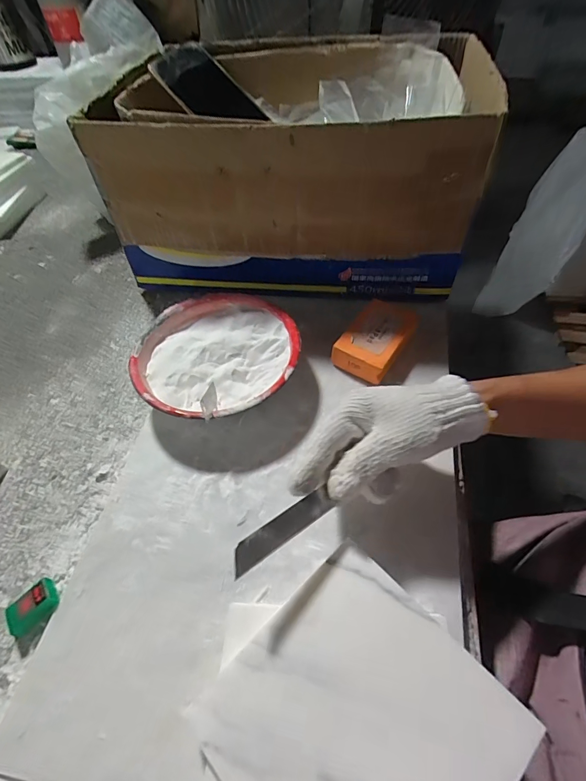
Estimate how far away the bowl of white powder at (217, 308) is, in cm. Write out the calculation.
Edges: (129, 359), (298, 359)
Actual span: about 18.4 cm
Span in the image = 298 - 129 = 169 px
Focal length: about 400 px
Depth = focal length * actual span / span in the image = 400 * 18.4 / 169 = 43.6 cm
